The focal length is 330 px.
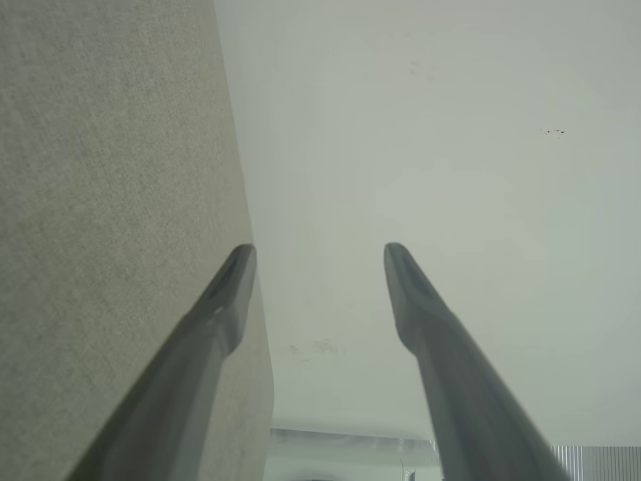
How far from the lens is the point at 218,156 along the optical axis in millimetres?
309

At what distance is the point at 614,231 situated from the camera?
63.3cm

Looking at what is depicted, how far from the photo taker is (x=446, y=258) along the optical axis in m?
0.713

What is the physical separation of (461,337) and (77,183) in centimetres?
17.3

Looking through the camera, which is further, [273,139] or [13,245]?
[273,139]

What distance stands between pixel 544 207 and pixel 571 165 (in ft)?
0.300

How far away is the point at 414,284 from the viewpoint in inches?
3.39

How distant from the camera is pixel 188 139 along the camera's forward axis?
0.251 meters

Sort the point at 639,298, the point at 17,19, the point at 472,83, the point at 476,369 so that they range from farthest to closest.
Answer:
the point at 639,298 → the point at 472,83 → the point at 17,19 → the point at 476,369

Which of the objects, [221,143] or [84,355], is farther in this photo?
[221,143]

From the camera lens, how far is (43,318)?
5.56 inches

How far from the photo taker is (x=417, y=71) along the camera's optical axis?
502mm

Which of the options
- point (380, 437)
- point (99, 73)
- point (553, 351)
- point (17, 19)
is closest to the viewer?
point (17, 19)

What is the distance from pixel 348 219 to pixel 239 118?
0.282 metres

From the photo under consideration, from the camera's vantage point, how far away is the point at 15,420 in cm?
13.3

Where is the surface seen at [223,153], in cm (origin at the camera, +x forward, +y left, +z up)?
(32.3, 9.7, 8.7)

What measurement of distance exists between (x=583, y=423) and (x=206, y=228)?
4.162 ft

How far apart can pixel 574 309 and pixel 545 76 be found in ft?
1.898

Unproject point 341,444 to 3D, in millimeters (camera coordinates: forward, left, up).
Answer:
(1174, -74, -732)

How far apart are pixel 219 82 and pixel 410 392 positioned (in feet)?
3.388

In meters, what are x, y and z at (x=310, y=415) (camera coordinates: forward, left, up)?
(1.139, 0.037, -0.604)

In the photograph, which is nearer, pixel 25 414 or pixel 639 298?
pixel 25 414

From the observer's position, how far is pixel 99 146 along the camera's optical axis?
163 millimetres
